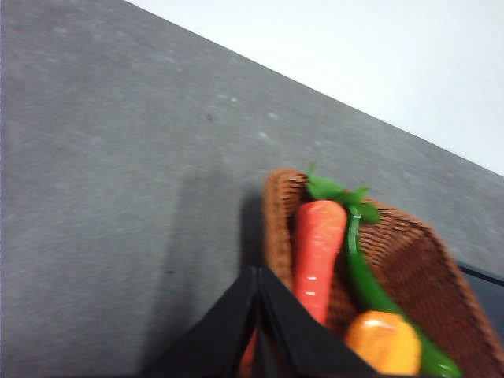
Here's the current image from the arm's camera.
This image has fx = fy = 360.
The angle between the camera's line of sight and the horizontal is 35°.
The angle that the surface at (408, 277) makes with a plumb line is 22°.
